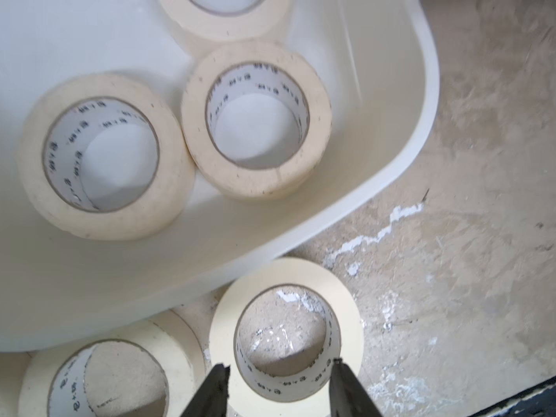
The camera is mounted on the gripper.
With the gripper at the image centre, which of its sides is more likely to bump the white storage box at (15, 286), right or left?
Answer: Left.
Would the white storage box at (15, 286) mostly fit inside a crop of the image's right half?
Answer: No.
